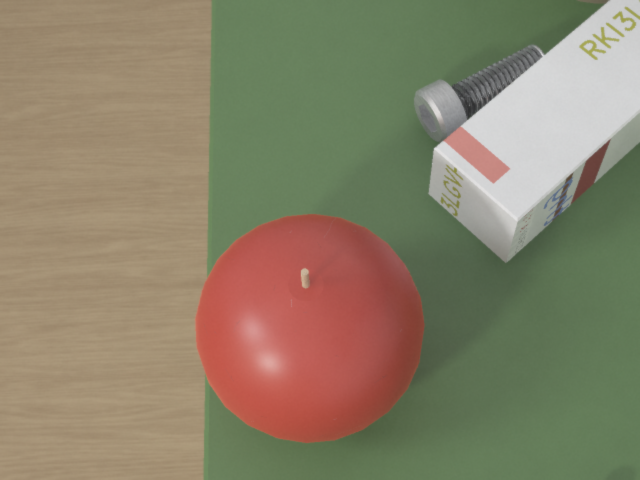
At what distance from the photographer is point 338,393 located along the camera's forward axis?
1.249 ft

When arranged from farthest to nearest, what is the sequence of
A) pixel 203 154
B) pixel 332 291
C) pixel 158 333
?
1. pixel 203 154
2. pixel 158 333
3. pixel 332 291

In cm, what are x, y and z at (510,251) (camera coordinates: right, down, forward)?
(7.6, 0.5, 45.7)

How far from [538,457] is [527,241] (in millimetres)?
88

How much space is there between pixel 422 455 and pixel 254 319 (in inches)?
3.78

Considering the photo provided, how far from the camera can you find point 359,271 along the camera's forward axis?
15.22 inches

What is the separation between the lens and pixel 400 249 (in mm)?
470

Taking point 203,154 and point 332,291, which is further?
point 203,154

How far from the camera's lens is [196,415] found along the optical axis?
1140mm

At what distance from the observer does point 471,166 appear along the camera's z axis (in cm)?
44.2

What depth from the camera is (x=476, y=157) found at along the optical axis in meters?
0.444

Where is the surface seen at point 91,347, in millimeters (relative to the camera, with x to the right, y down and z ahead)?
(-233, 110, 1175)

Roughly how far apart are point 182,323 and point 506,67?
0.749 meters

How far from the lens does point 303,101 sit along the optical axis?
50.3 cm

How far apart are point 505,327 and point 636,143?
10.2cm

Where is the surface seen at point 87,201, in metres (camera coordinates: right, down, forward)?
(-0.253, -0.042, 1.250)

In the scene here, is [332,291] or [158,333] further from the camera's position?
[158,333]

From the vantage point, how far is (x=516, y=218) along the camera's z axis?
432mm

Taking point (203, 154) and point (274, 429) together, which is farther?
point (203, 154)

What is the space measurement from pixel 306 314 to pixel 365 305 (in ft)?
0.066

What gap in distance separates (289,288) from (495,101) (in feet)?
0.425

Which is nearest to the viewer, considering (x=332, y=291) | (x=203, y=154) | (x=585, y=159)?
(x=332, y=291)

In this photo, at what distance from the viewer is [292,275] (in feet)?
1.257
